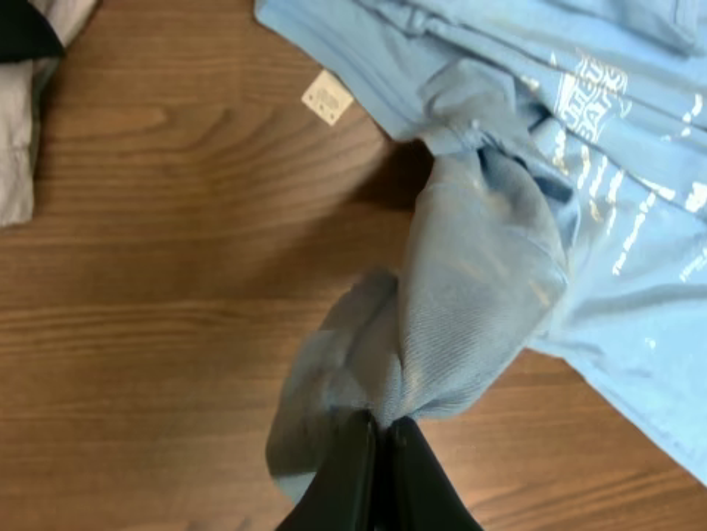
> quick check: the small tag at (324, 101) or the spot at (8, 22) closer to cam? Use a full sentence.
Comparing the small tag at (324, 101) and the spot at (8, 22), the smaller distance from the camera belongs to the spot at (8, 22).
> Taking 26 inches as the threshold, is the spot at (81, 21) beyond it from the camera?
no
> How far does the camera sit from the spot at (53, 251)? Use a full sentence.
The scene depth at the spot at (53, 251) is 12.3 inches.
> Need depth of the spot at (503, 78) from the camera. Use a full sentence.
The camera is separated from the spot at (503, 78) by 12.1 inches.
> What distance separates the spot at (72, 148) from the camera? Use a full sentence.
Along the camera's viewing axis, the spot at (72, 148) is 11.9 inches out.
> What is the depth value of the spot at (111, 289)? Use a full sentence.
From where the picture was taken, the spot at (111, 289) is about 12.5 inches away.
> Please tell me the depth of the spot at (170, 53) as seen from the camera. Use a full sentence.
The estimated depth of the spot at (170, 53) from the camera is 11.7 inches.
> Can you measure the spot at (53, 251) to the small tag at (324, 101)? Use a full sentence.
The spot at (53, 251) and the small tag at (324, 101) sit about 7.7 inches from each other.
